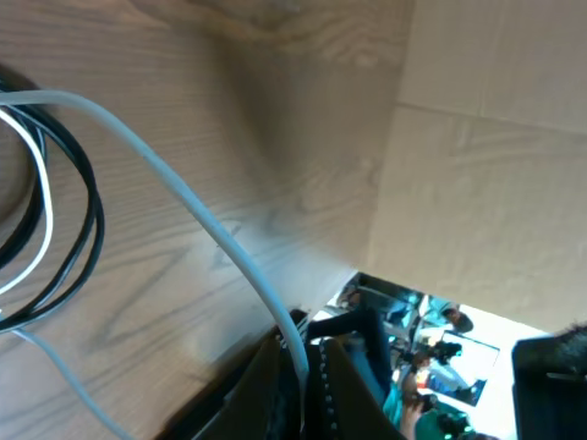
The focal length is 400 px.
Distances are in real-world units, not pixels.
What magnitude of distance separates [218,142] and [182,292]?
5.70 inches

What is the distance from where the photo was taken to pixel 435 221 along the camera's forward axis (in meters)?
0.849

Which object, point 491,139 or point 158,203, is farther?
point 491,139

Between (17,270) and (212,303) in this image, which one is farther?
(212,303)

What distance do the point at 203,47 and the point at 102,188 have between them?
0.137 meters

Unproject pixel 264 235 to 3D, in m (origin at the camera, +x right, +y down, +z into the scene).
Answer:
(-0.035, 0.019, 0.490)

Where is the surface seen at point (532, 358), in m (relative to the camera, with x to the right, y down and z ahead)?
(0.158, 0.092, 0.256)

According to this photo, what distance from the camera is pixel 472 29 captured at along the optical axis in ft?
2.365

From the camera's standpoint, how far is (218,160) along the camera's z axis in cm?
37.0

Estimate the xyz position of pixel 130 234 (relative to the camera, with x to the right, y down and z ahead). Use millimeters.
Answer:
(-123, 11, 302)

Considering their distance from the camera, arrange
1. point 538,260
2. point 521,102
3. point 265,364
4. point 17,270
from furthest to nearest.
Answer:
point 538,260 → point 521,102 → point 17,270 → point 265,364

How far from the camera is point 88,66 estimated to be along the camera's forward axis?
0.778ft

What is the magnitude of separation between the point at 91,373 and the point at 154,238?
11.2 centimetres

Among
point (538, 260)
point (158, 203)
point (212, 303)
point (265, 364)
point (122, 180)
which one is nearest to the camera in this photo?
point (265, 364)

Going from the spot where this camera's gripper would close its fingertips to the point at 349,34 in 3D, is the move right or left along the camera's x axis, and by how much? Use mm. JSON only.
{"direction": "right", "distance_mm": 76}

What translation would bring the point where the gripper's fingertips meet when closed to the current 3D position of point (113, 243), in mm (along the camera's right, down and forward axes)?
(-132, -17, 194)

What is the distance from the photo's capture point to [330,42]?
506mm

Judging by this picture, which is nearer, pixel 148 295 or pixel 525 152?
pixel 148 295

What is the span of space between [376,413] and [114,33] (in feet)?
0.871

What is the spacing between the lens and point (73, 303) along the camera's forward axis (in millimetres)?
274

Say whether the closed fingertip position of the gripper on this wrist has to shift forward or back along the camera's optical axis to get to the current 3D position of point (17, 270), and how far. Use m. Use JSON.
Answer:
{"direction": "forward", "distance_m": 0.139}

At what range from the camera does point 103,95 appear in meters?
0.251

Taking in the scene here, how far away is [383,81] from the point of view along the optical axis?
0.727 m

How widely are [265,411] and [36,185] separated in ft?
0.737

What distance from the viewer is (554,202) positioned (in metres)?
0.728

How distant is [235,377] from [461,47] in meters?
0.696

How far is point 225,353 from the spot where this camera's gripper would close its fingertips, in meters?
0.418
